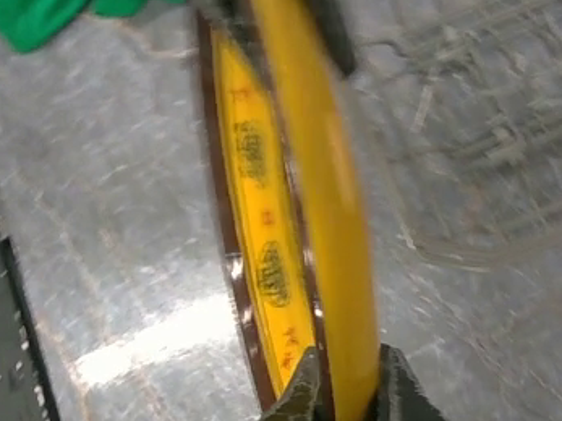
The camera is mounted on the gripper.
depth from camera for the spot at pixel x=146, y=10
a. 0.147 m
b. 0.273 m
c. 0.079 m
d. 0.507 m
d.

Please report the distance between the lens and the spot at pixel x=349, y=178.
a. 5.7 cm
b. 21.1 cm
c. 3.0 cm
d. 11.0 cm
d.

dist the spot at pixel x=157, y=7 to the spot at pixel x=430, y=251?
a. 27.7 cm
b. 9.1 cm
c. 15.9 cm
a.

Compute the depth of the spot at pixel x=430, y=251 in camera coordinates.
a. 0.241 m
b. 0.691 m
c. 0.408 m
c.

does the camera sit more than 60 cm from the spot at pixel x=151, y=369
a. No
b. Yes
a.

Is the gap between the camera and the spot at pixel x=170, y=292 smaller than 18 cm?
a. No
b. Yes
a.

